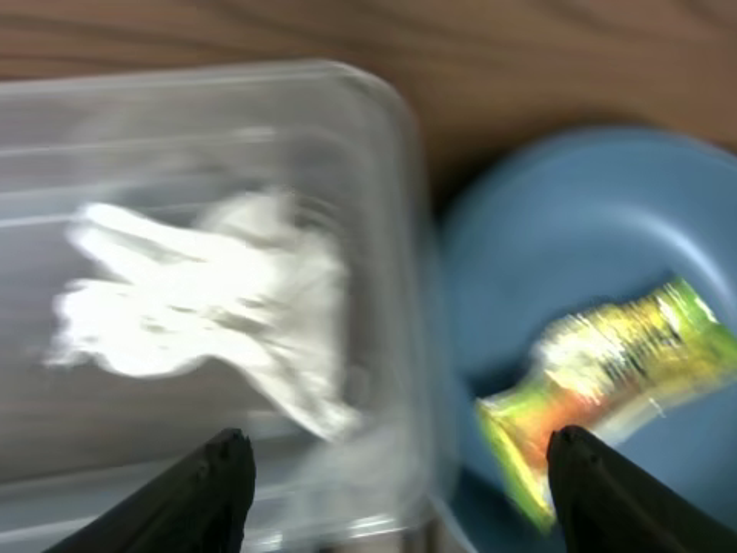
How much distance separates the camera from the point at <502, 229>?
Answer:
Seen from the camera, the point at <502, 229> lies at a depth of 23.2 centimetres.
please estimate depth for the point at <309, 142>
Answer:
From the viewpoint of this photo, the point at <309, 142> is 25.3 centimetres away.
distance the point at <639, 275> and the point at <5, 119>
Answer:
The distance separating the point at <639, 275> and the point at <5, 119> is roughly 31.4 centimetres.
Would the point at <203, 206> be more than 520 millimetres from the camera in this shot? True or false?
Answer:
false
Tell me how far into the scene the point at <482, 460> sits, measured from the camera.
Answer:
The distance from the camera to the point at <482, 460> is 22.5 centimetres.
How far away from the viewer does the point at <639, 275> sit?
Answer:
The point at <639, 275> lies at roughly 24.2 centimetres from the camera.
